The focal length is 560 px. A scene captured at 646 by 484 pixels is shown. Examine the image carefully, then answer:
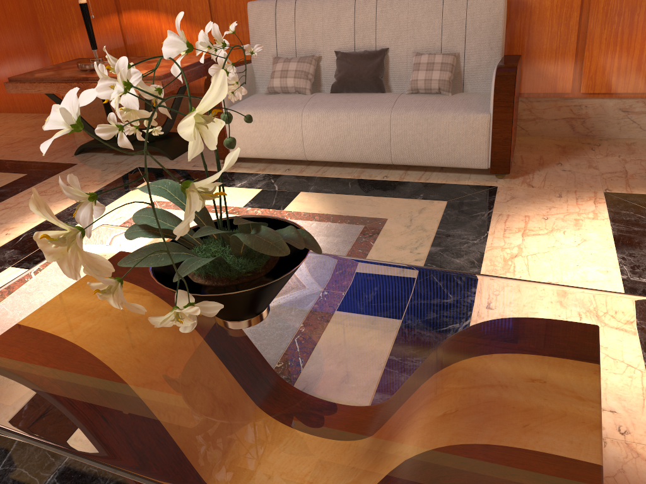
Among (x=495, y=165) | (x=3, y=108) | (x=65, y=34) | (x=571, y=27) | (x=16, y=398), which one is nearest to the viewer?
(x=16, y=398)

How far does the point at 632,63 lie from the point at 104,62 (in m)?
3.23

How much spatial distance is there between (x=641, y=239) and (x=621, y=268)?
0.28 m

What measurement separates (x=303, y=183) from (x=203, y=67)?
3.75 ft

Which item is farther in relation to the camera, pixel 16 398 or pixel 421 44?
pixel 421 44

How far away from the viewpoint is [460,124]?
294 centimetres

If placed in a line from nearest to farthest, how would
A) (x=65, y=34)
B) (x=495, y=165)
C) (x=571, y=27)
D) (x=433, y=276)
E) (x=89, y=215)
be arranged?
(x=89, y=215) → (x=433, y=276) → (x=495, y=165) → (x=571, y=27) → (x=65, y=34)

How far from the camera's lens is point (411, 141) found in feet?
10.0

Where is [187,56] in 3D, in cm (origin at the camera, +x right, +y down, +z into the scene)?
(-95, -114, 390)

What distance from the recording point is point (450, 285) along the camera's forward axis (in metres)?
1.26

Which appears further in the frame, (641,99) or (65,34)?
(65,34)

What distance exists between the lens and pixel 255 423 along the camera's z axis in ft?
3.08

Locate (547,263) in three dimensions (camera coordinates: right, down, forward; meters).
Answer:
(0.89, 0.18, 2.22)

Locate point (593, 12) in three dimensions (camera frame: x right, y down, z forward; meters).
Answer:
(1.53, -1.17, 3.16)

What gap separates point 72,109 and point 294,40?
9.38 feet

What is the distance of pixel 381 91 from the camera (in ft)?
10.9

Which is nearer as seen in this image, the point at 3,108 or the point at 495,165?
the point at 495,165

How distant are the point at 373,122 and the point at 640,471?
8.14 ft

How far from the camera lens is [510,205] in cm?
272

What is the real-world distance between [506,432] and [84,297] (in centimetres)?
99

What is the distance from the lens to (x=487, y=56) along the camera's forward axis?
3.15m

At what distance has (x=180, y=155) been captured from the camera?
12.6 ft

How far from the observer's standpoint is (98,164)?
383 centimetres
